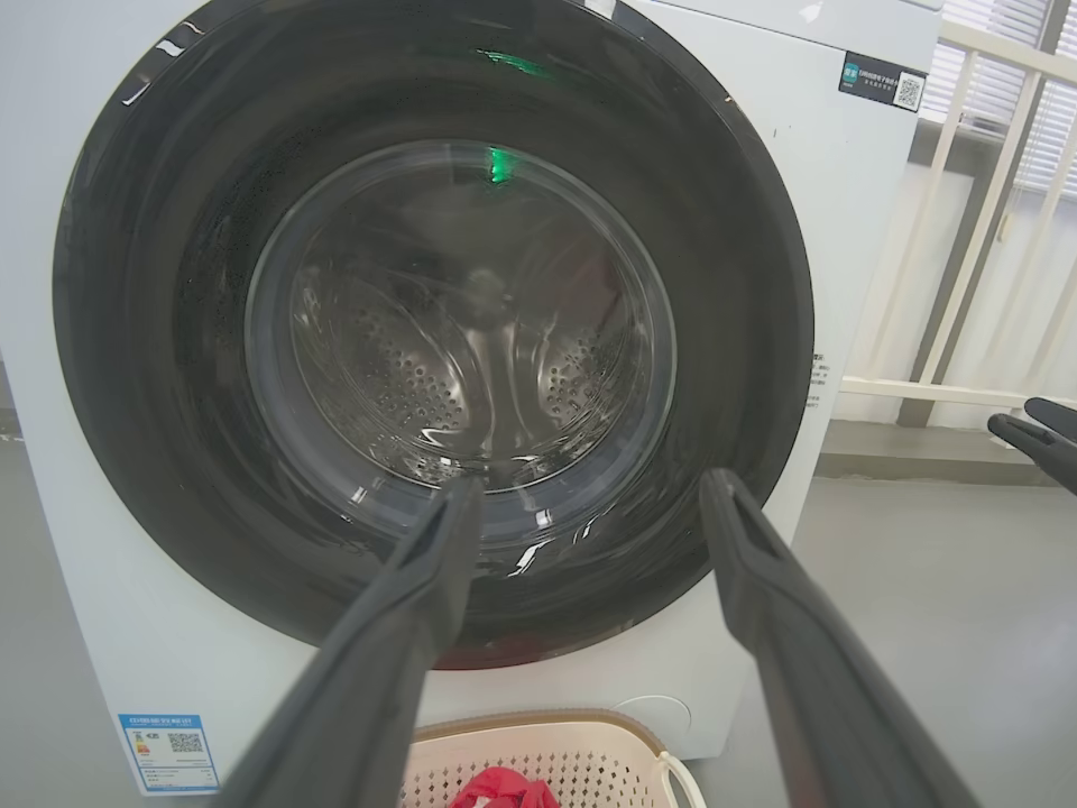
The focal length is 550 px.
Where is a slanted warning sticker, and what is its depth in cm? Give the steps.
Position in the image: (167, 744)
Endpoints: (130, 754), (209, 751)
Apparent span = √((209 − 130)² + (754 − 751)²) = 79 px
True span ≈ 7.0 cm
Distance = focal length × true span / apparent span = 550 × 7.0 / 79 = 48.7 cm
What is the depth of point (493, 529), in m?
0.470
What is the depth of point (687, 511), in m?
0.437
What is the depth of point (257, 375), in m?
0.384
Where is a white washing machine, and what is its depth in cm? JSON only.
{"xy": [407, 242], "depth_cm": 38.1}
